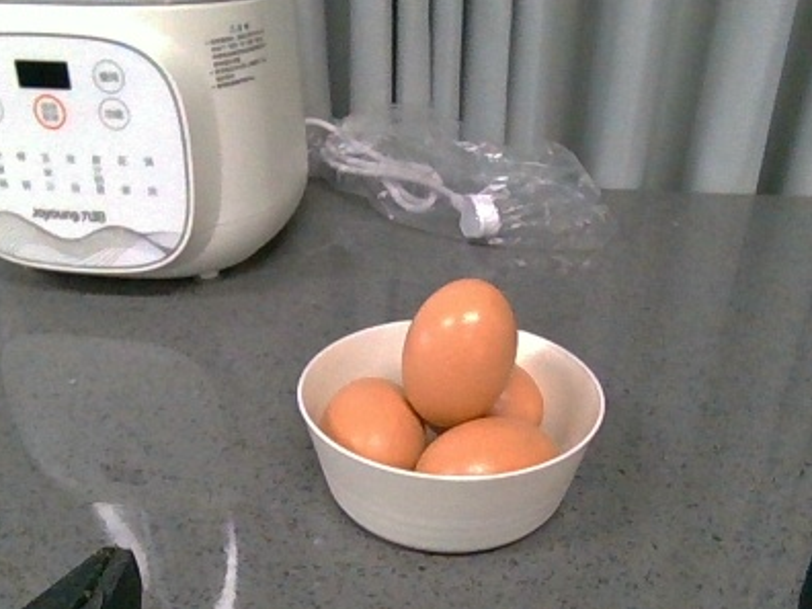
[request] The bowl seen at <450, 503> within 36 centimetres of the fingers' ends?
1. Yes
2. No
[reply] 1
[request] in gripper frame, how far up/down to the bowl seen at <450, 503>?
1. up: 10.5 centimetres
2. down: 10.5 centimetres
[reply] 2
